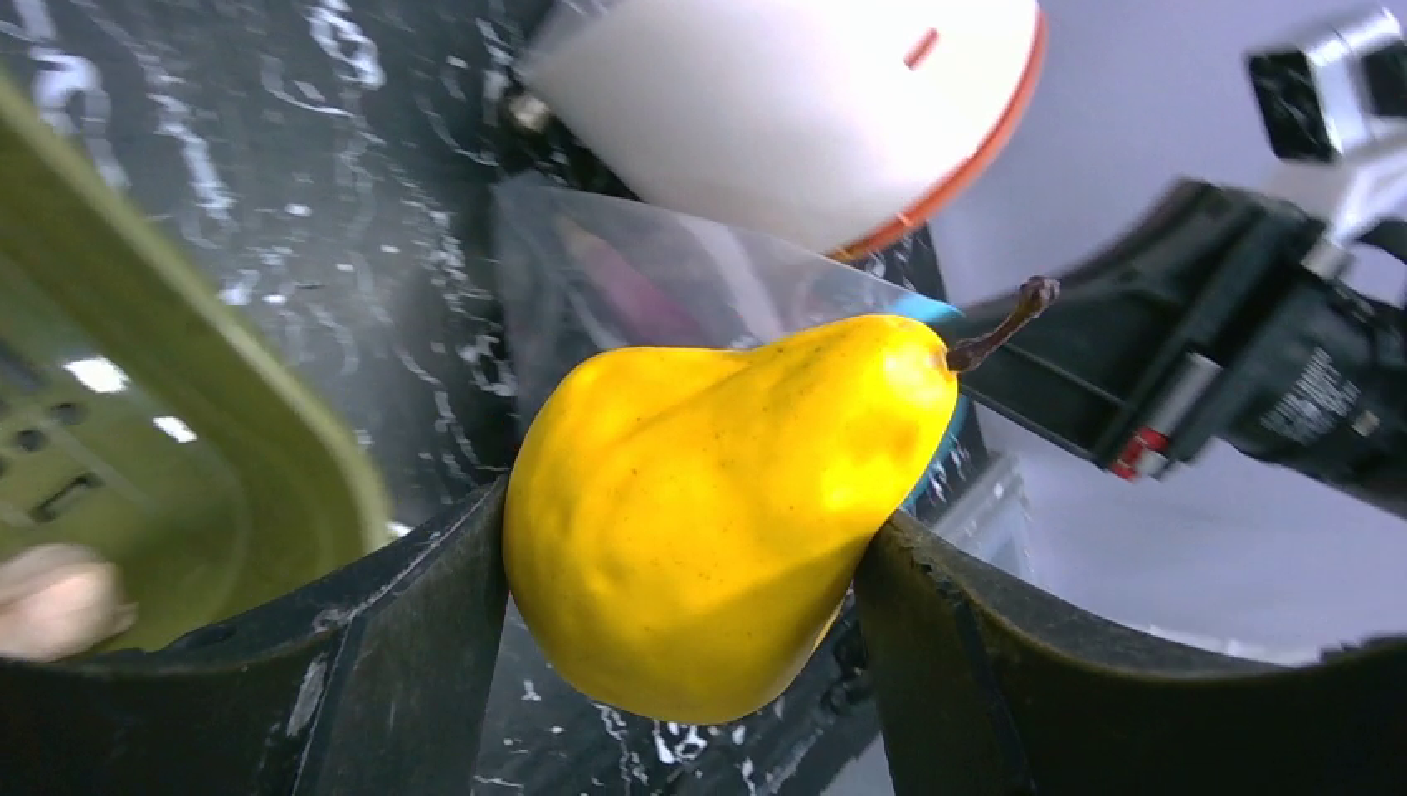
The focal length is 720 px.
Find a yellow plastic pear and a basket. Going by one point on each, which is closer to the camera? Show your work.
Yellow plastic pear: at (720, 465), depth: about 11.2 cm
Basket: at (183, 463), depth: about 31.8 cm
Compare the depths: 11.2 < 31.8
Closer to the camera: yellow plastic pear
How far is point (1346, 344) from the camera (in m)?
0.23
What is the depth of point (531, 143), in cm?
46.1
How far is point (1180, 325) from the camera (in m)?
0.24
